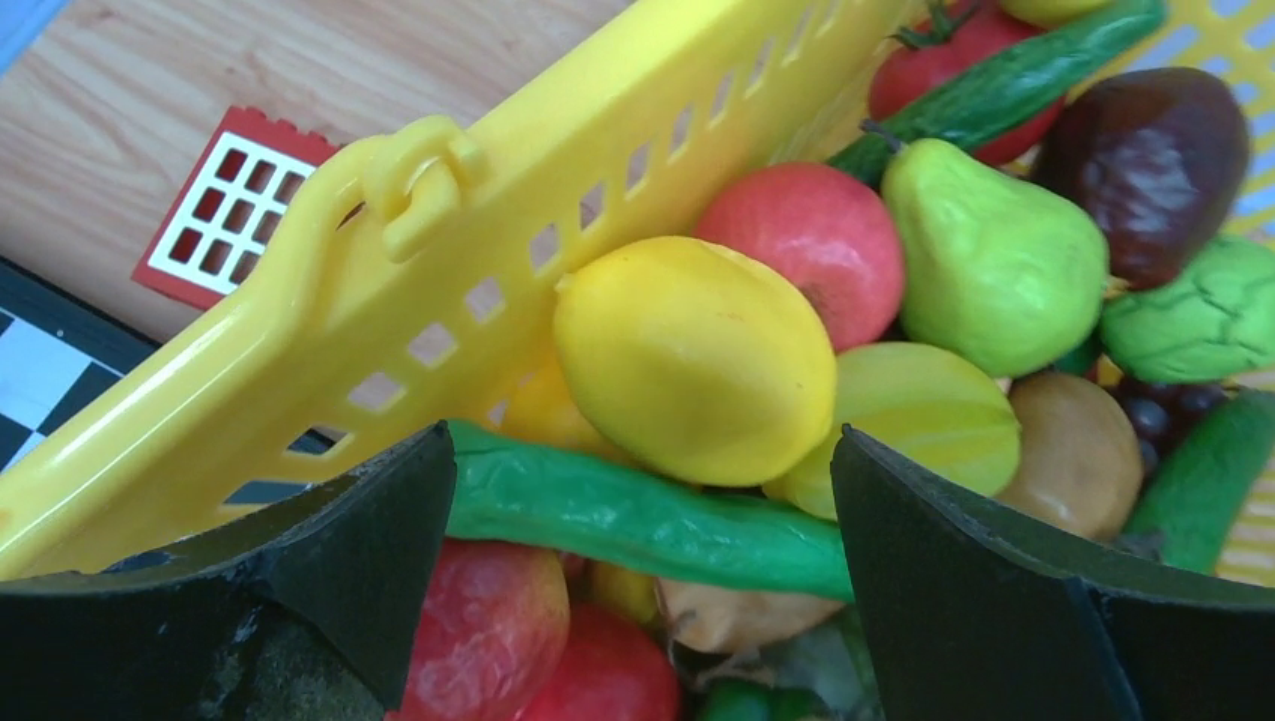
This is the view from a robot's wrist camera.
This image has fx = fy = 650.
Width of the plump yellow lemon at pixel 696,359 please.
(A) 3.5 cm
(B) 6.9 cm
(B) 6.9 cm
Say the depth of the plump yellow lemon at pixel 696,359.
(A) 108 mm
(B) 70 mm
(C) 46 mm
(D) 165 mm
(D) 165 mm
